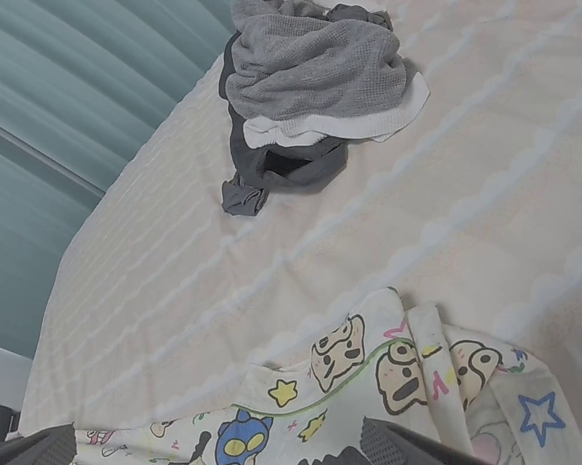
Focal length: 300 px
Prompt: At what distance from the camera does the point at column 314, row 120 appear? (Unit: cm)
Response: ~33.5 cm

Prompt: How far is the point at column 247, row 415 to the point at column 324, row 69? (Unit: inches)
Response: ~12.4 in

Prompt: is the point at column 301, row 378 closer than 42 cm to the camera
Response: yes

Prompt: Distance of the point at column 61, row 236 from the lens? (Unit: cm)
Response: ~136.1 cm

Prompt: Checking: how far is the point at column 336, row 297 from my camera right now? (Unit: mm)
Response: ~233 mm

